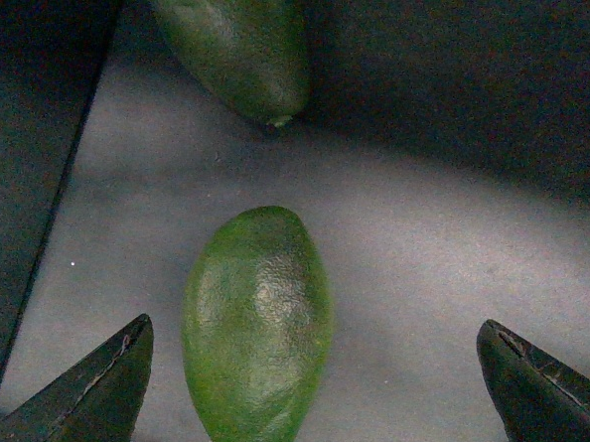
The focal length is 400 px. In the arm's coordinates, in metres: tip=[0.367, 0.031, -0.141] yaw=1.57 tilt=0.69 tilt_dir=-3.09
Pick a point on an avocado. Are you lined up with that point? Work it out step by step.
Avocado: at (257, 339)
Going straight down, the gripper lands at: (309, 326)
Error right in the picture ~ -0.017 m
Error up in the picture ~ -0.004 m
Picture right, in the arm's axes = (cos(yaw), sin(yaw)) = (cos(1.57), sin(1.57)) = (0.001, 1.000)
Picture up, in the arm's axes = (-sin(yaw), cos(yaw)) = (-1.000, 0.001)
Move = error right * picture right + error up * picture up = -0.017 * (0.001, 1.000) + (-0.004) * (-1.000, 0.001) = (0.004, -0.017) m
Target = tip + move = (0.367, 0.031) + (0.004, -0.017) = (0.371, 0.014) m
Distance to move = sqrt(0.004**2 + (-0.017)**2) = 0.017 m
Lined up (within 0.02 m)? 0.017 < 0.02, so yes
